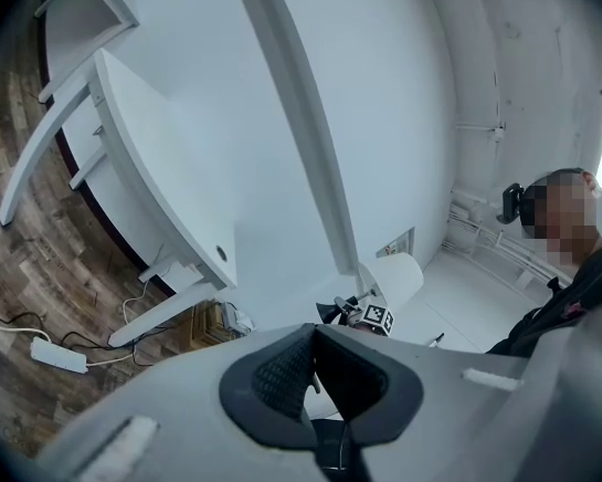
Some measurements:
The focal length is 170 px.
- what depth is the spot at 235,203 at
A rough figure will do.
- 95 cm
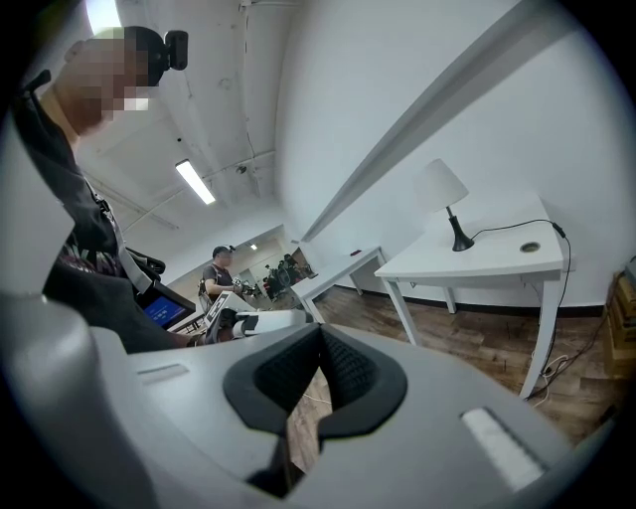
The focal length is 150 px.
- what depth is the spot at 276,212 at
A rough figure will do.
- 385 cm
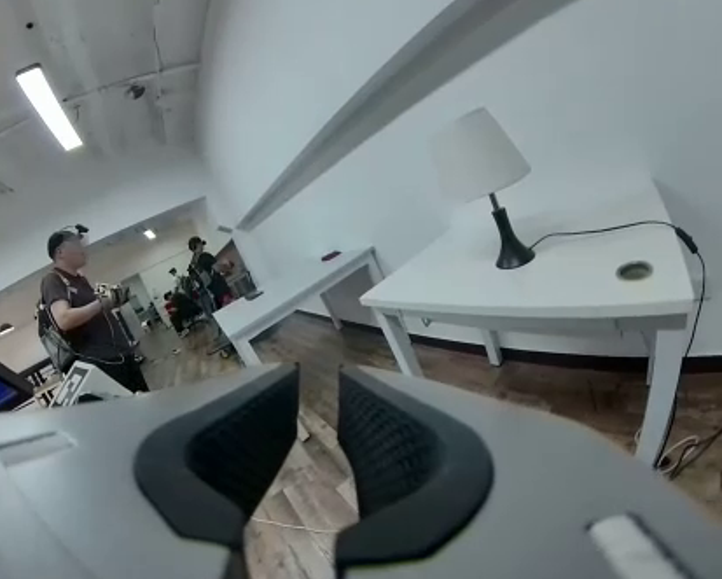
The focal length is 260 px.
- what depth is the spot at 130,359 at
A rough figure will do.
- 116 cm
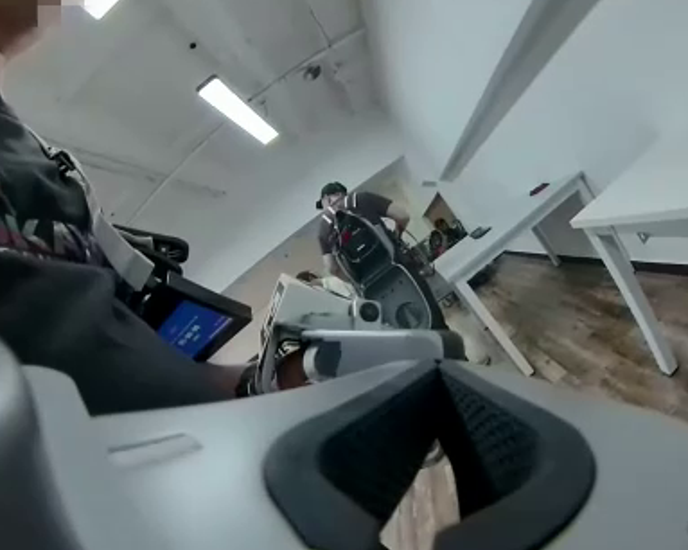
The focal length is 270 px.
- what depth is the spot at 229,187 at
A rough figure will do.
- 423 cm
